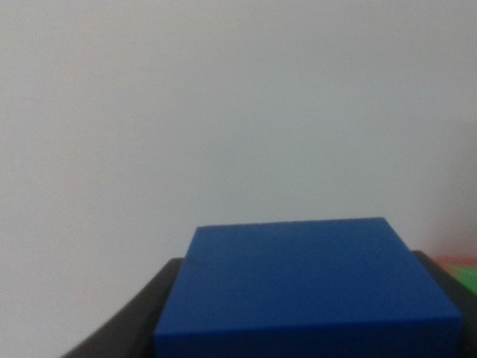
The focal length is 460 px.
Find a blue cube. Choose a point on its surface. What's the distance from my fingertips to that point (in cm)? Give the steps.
Where the fingertips would meet: at (304, 294), depth ~ 11.9 cm
Blue cube: at (294, 289), depth ~ 10.4 cm
Forward = object depth - fingertip depth = 10.4 - 11.9 = -1.5 cm
Right of the fingertips ~ -0.3 cm
Down from the fingertips ~ -0.5 cm
Straight-line distance = sqrt(forward**2 + right**2 + down**2) = sqrt((-1.5)**2 + (-0.3)**2 + (-0.5)**2) = 1.6 cm
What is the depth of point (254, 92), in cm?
33.0
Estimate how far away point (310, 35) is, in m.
0.332
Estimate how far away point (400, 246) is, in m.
0.127
